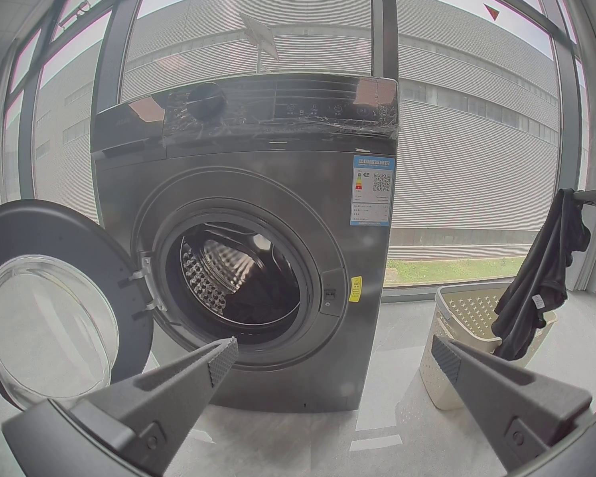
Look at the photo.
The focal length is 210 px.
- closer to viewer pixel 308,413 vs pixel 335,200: Pixel 335,200
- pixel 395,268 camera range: 41.1 in
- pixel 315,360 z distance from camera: 17.1 in
